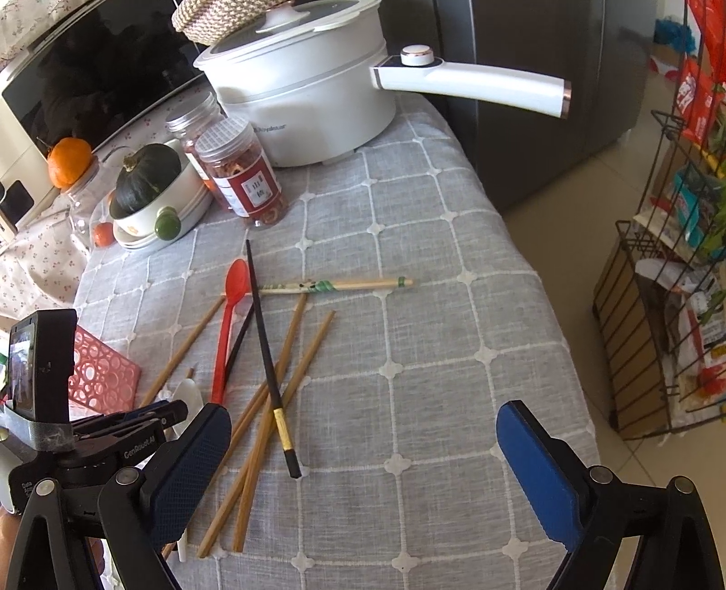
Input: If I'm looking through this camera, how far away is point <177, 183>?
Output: I'd say 327 millimetres.
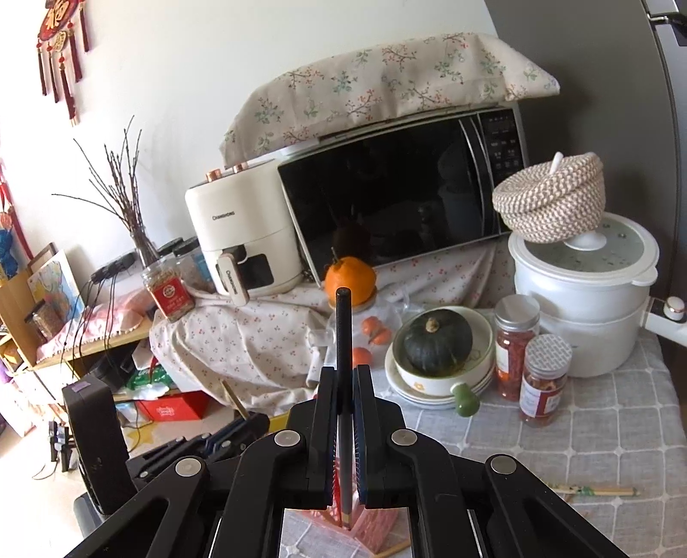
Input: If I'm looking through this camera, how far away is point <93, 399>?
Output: I'd say 105 millimetres.
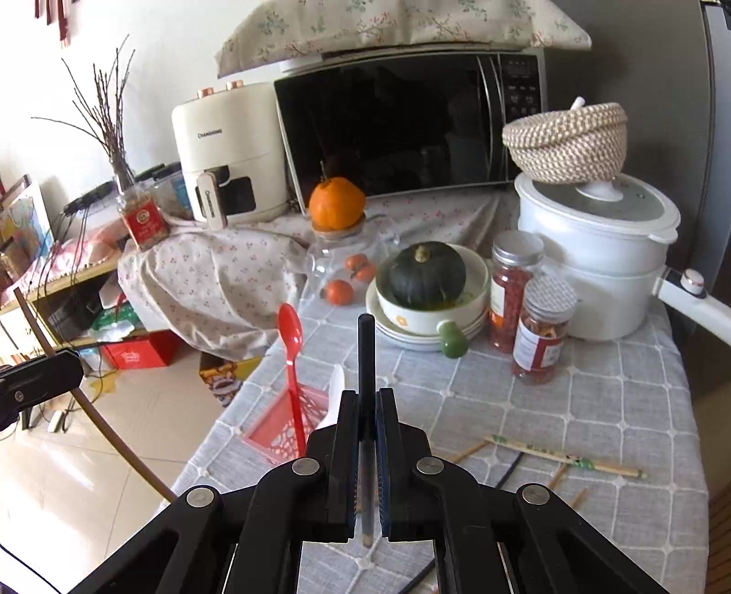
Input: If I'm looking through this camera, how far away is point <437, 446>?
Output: I'd say 326 millimetres.
